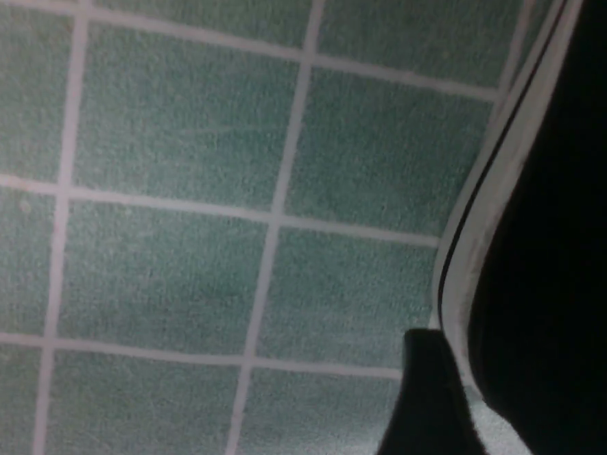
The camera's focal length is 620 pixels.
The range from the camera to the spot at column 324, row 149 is 158 mm.
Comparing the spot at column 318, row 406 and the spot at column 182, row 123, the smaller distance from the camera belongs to the spot at column 182, row 123.
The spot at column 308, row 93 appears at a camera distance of 153 mm.
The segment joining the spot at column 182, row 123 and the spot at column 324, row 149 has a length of 36 mm.
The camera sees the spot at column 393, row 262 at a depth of 171 mm.
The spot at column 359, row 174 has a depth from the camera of 162 mm.
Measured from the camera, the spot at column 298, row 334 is 174 mm away.
